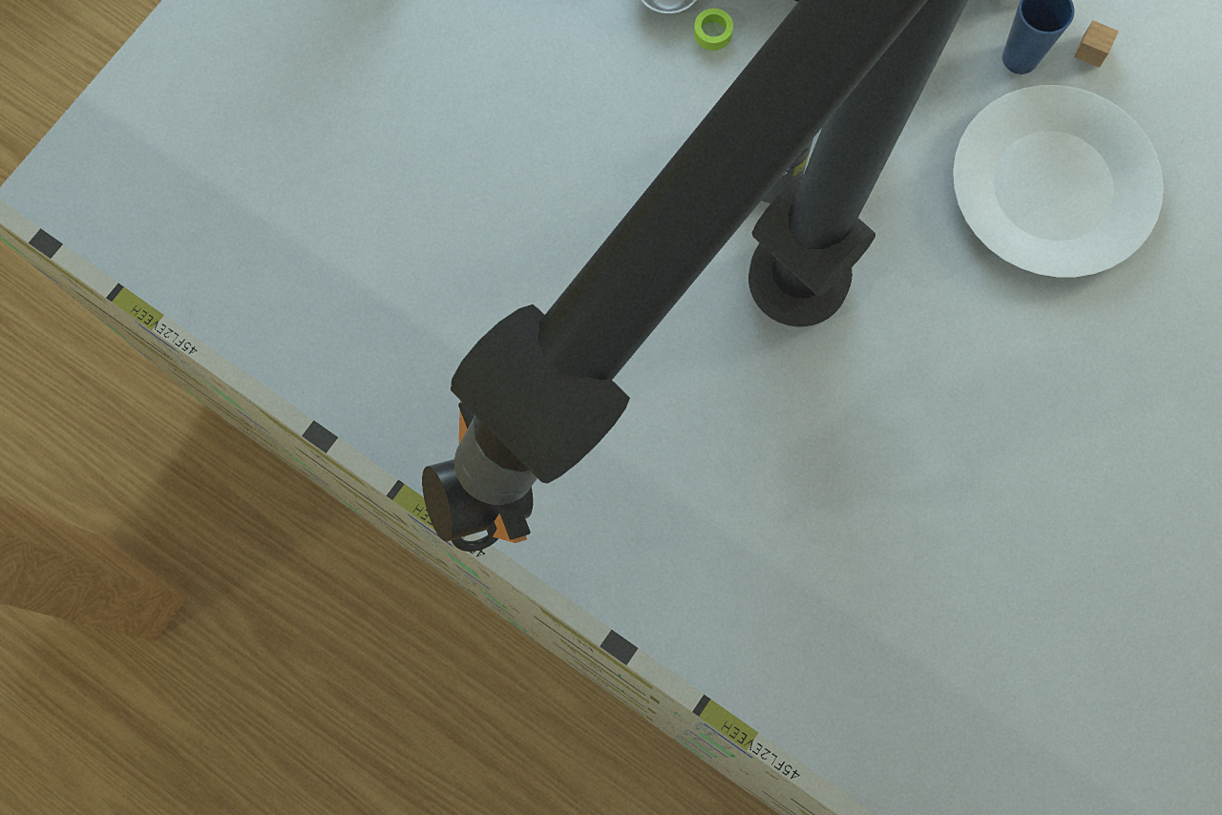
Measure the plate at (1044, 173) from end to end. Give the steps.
Physical size: about 25.3 cm
Endpoints: (963, 133), (1153, 228)
Size in the image = sqrt((1153 - 963)^2 + (228 - 133)^2) = 212 px
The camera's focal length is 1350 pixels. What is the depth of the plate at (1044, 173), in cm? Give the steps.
Distance = focal length * physical size / size in the image = 1350 * 25.3 / 212 = 161.1 cm
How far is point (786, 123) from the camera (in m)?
0.944
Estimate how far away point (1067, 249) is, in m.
1.633
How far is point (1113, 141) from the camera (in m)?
1.665
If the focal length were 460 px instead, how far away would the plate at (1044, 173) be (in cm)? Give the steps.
Distance = focal length * physical size / size in the image = 460 * 25.3 / 212 = 54.9 cm
